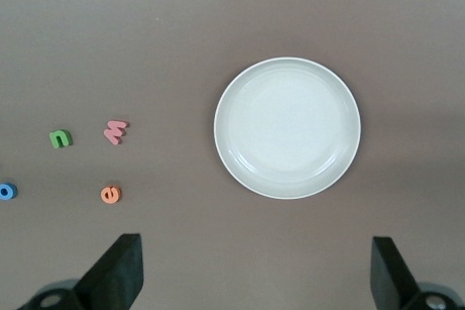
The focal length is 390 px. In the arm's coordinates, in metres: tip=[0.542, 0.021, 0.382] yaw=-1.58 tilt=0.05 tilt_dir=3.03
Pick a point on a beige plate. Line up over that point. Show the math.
Beige plate: at (285, 128)
Spot straight below the gripper: (276, 101)
Error right in the image ~ 0.012 m
Error up in the image ~ -0.039 m
Image right, in the arm's axes = (cos(yaw), sin(yaw)) = (cos(-1.58), sin(-1.58)) = (-0.009, -1.000)
Image up, in the arm's axes = (-sin(yaw), cos(yaw)) = (1.000, -0.009)
Move = error right * image right + error up * image up = 0.012 * (-0.009, -1.000) + (-0.039) * (1.000, -0.009) = (-0.039, -0.012) m
New position = tip + move = (0.542, 0.021) + (-0.039, -0.012) = (0.503, 0.009) m
Length of the move = sqrt((-0.039)**2 + (-0.012)**2) = 0.041 m
Lined up before moving (within 0.02 m)? 0.041 >= 0.02, so no
